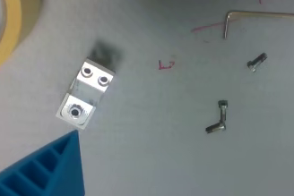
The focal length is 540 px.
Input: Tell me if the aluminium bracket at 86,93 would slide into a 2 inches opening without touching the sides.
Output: Yes.
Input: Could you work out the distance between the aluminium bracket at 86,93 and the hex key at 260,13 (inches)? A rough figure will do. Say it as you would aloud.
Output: Five inches.
